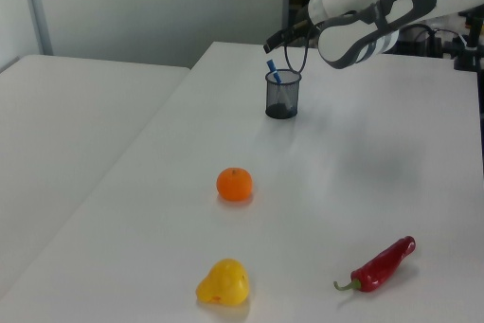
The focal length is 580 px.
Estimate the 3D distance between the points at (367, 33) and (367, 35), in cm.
0.4
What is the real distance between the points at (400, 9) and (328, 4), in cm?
22.1
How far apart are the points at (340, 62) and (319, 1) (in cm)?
17.4
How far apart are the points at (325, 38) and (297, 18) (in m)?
0.190
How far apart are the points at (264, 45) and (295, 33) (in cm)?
10.1
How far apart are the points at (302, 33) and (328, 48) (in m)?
0.190
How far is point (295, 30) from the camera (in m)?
1.317
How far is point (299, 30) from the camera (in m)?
1.309
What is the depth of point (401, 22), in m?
1.024
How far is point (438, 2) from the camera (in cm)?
98.2
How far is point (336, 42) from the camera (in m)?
1.119
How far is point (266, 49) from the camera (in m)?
1.405
